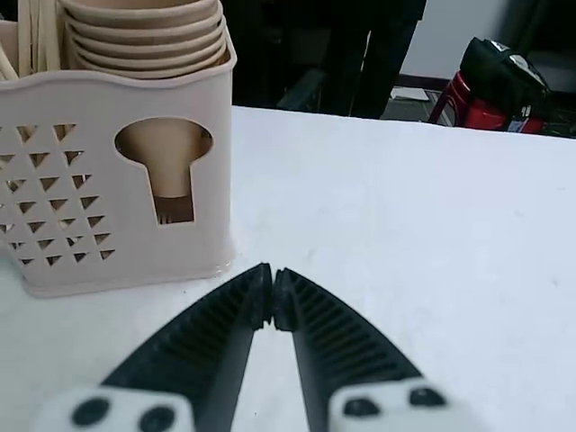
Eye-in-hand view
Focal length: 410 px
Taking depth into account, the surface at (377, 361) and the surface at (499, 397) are 0.232 metres apart.
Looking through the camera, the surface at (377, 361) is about 0.089 metres away.
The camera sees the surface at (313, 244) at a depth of 0.347 metres.
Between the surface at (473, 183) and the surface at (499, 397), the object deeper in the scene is the surface at (473, 183).
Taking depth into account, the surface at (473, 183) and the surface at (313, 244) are 0.201 metres apart.
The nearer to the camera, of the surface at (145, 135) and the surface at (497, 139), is the surface at (145, 135).
